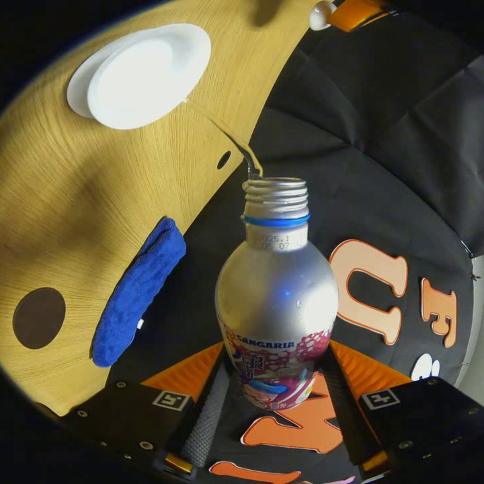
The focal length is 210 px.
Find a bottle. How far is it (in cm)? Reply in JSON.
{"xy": [277, 296], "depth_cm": 8.3}
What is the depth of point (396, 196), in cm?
54.6
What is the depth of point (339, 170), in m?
0.535
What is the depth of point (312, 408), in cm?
31.8
